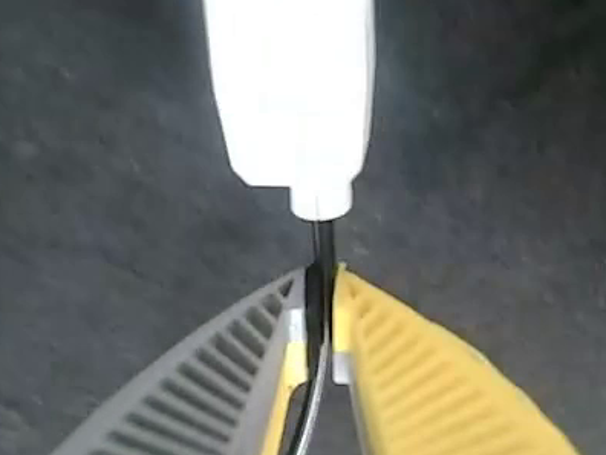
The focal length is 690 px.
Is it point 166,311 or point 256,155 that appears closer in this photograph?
point 256,155

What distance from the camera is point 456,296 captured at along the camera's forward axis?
6.79 inches

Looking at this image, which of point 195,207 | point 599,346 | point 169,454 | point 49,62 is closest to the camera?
point 169,454

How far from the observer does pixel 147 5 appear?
0.12m

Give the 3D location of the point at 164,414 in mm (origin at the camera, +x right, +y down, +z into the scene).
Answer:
(-18, 24, 93)

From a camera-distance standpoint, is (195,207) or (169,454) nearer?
(169,454)

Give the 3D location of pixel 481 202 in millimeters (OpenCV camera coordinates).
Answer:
(40, -5, 155)

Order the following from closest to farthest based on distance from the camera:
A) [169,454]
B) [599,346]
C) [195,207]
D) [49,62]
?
[169,454], [49,62], [195,207], [599,346]

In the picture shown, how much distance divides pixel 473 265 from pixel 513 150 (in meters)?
0.03

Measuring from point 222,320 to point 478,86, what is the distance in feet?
0.23

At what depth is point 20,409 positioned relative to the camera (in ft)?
0.57

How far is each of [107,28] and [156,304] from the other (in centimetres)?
6.5

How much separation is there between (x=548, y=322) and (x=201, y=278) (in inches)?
3.65

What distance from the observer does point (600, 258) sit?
0.17m

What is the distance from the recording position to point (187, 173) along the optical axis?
14.1cm

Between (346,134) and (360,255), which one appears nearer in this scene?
(346,134)

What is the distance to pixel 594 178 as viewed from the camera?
15.6cm

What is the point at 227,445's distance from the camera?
89 mm

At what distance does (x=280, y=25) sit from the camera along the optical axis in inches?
3.58

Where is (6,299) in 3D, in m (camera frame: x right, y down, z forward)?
(-0.062, 0.015, 0.154)

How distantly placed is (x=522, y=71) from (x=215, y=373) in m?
0.09

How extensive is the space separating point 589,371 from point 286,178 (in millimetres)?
135

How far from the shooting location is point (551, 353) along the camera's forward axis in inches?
7.52
